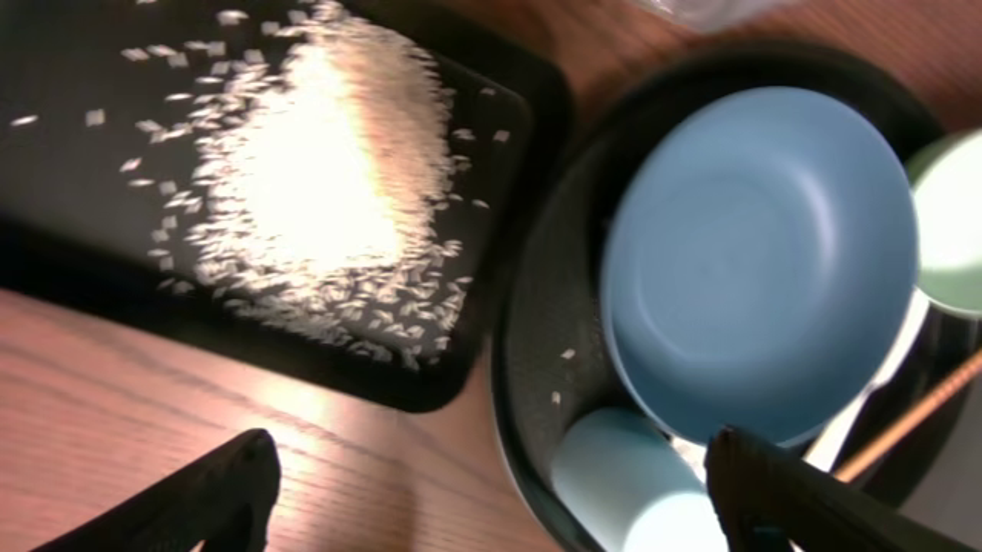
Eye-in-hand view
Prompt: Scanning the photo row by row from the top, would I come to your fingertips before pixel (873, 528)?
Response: Yes.

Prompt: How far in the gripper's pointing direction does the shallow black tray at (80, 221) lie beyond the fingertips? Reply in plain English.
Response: The fingertips would draw even with the shallow black tray at (80, 221) after a forward move of 15.4 cm.

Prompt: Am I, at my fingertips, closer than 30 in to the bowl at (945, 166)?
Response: Yes

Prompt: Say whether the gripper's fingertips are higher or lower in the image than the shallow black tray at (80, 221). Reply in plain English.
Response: The gripper's fingertips are lower in the image.

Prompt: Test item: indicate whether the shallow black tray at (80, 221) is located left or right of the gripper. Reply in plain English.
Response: Aligning the TCP with the shallow black tray at (80, 221) requires a shift to the left.

